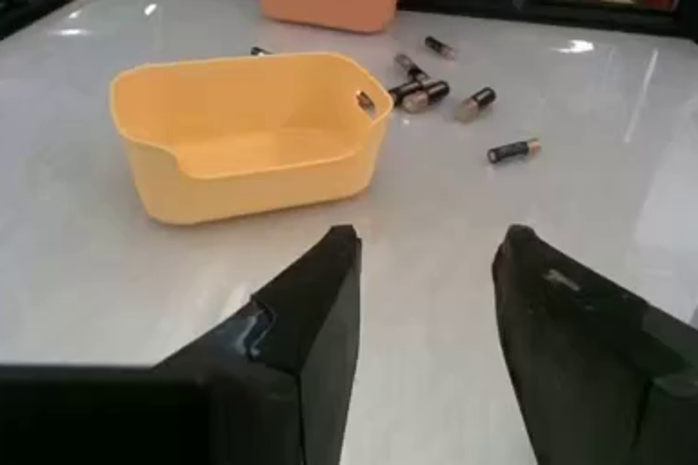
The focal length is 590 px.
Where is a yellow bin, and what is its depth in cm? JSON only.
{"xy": [249, 131], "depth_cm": 40.5}
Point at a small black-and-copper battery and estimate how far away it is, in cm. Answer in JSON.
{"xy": [475, 104], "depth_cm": 46.1}
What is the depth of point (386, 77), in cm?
52.7
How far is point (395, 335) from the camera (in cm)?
27.2
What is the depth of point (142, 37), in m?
0.57
